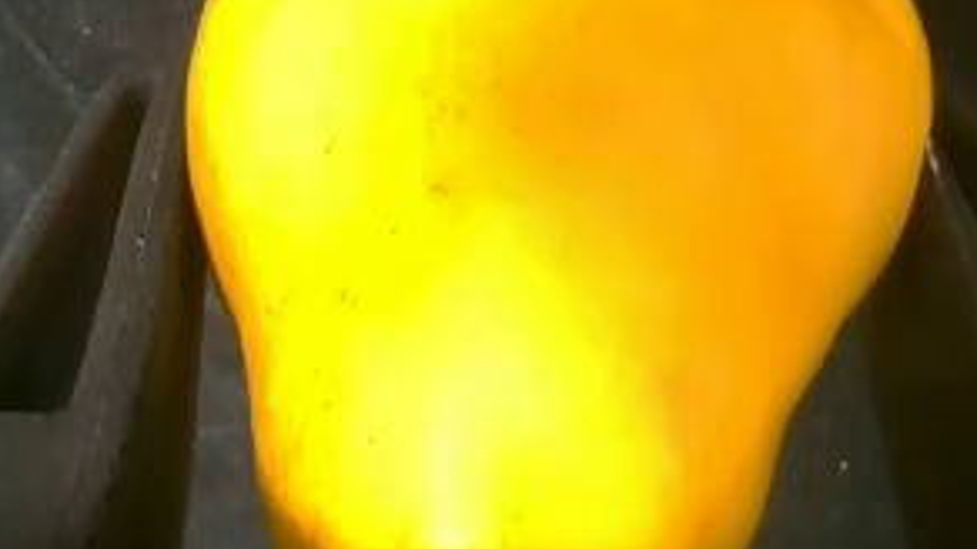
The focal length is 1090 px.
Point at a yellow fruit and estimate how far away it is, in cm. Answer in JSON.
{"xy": [563, 75], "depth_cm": 7.1}
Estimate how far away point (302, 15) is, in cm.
7.9
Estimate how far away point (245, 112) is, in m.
0.08
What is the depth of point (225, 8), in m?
0.09
